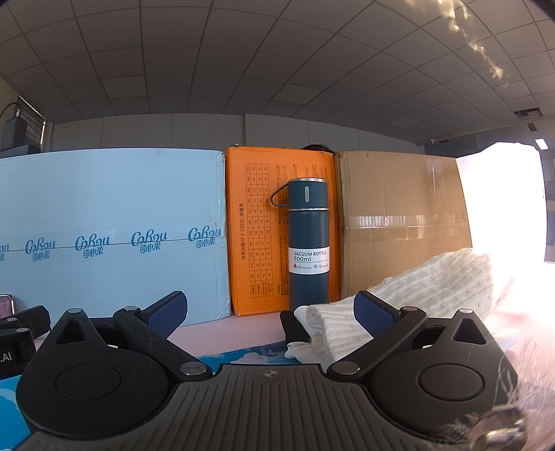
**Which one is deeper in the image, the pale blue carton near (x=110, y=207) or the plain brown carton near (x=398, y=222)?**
the plain brown carton

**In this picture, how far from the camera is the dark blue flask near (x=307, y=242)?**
14.9 in

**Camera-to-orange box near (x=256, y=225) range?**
16.6 in

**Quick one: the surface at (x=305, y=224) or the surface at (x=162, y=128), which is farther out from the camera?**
the surface at (x=162, y=128)

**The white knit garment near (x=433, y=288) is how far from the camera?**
9.0 in

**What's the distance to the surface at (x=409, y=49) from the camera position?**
75.8 in

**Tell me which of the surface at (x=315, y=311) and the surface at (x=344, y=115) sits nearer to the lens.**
the surface at (x=315, y=311)

